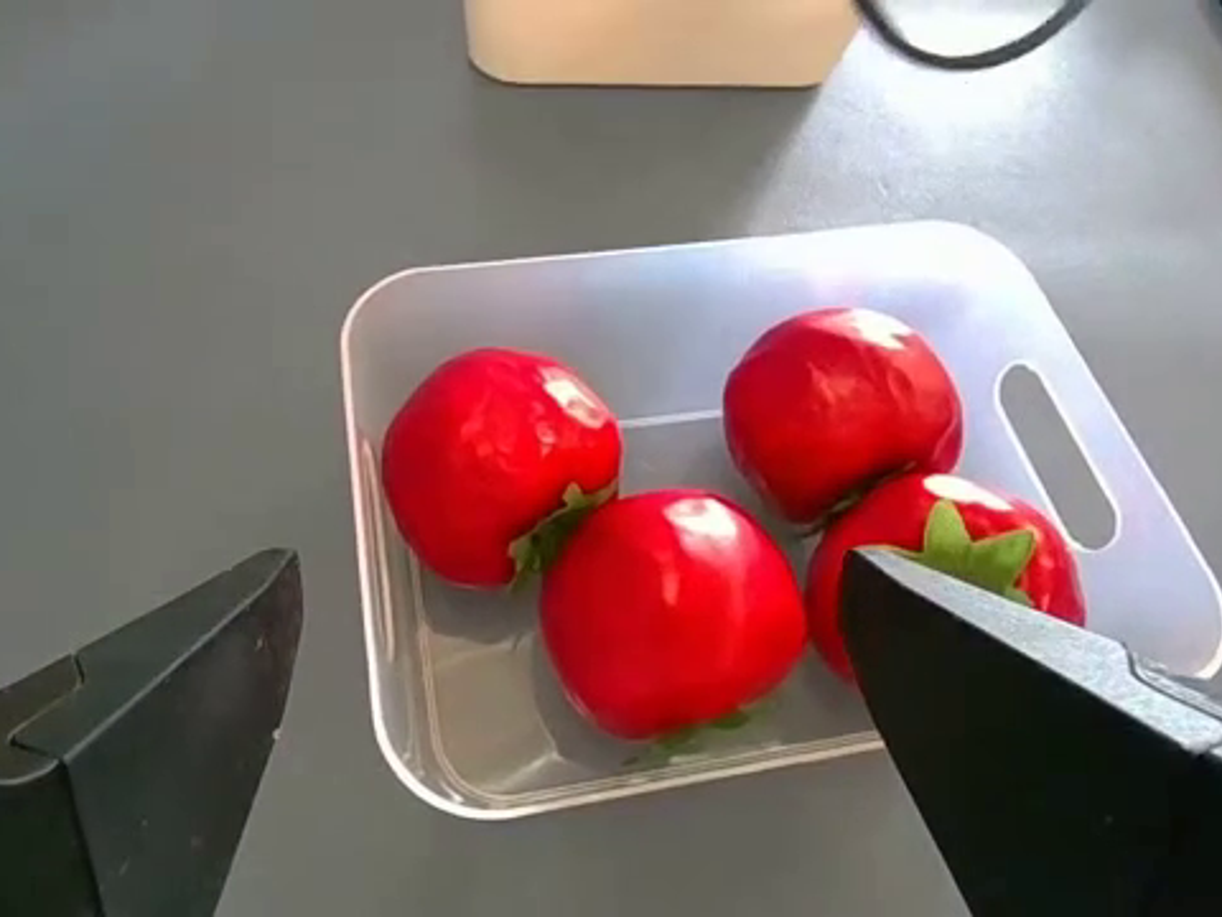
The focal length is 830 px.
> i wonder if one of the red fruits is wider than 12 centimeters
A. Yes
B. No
B
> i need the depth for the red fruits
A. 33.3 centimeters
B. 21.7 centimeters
B
